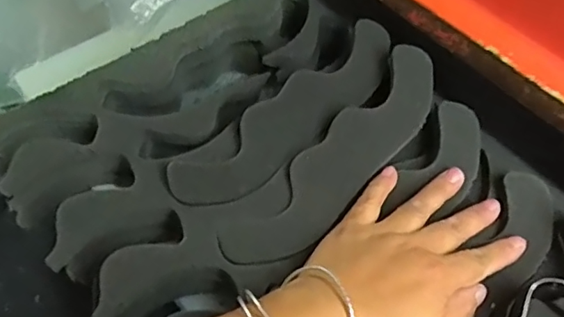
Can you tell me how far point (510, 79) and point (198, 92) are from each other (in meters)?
0.279

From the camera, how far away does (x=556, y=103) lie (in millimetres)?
352

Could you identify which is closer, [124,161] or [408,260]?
[408,260]

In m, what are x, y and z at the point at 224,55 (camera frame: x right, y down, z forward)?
(-0.053, -0.095, 0.499)

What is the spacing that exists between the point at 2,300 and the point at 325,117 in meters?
0.298

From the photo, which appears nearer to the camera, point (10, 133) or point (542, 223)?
point (542, 223)

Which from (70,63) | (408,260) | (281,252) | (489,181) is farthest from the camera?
(70,63)

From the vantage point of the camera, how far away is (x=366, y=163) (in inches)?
15.13

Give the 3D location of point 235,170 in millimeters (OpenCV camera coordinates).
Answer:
(-34, 9, 393)

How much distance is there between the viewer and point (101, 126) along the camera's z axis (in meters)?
0.421

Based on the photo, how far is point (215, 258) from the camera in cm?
35.4

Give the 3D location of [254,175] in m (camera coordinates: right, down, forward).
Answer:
(-0.020, 0.013, 0.391)

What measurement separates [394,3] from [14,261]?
376 millimetres

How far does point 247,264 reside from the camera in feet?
1.173

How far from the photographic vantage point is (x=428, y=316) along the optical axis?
307 mm

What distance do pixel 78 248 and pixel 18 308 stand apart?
4.09 inches

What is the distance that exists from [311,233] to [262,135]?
0.286 feet

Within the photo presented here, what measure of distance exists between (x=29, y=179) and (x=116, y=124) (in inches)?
2.97

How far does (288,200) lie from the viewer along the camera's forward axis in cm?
38.0

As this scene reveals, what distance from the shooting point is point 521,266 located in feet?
1.167

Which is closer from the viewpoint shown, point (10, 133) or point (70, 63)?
point (10, 133)

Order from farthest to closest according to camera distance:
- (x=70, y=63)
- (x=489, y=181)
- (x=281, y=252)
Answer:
(x=70, y=63), (x=489, y=181), (x=281, y=252)

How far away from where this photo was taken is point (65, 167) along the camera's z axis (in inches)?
16.28
